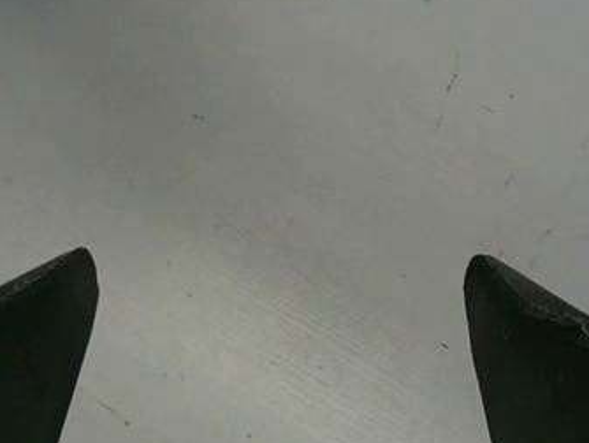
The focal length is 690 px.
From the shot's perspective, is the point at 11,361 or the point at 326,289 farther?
the point at 326,289

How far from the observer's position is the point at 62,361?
0.13 metres

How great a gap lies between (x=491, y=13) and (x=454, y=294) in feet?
0.72

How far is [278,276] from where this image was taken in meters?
0.45

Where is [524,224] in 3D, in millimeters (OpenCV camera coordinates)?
(158, 2, 470)

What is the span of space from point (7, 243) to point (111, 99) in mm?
116

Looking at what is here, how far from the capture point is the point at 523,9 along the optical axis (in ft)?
1.70

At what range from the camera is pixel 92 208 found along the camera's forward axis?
44.6 cm

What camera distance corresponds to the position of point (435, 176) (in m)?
0.47

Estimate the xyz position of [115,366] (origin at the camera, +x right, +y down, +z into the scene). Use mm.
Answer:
(-108, 87, 421)

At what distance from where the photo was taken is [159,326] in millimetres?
430

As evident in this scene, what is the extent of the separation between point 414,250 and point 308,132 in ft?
0.35

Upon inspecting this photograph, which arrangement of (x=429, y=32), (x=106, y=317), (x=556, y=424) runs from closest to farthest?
(x=556, y=424) → (x=106, y=317) → (x=429, y=32)

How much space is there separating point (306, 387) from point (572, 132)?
264 mm

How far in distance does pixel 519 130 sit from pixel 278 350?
0.23m

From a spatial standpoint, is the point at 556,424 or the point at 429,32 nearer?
the point at 556,424

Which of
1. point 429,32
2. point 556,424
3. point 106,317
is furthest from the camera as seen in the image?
point 429,32

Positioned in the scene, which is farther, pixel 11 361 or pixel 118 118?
pixel 118 118

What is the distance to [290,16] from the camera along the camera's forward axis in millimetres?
497

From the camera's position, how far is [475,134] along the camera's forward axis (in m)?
0.48

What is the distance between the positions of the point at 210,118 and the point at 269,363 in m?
0.17

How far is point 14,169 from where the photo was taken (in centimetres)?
44.8

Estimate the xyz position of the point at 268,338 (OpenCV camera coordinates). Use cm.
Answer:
(-1.6, 7.3, 43.4)
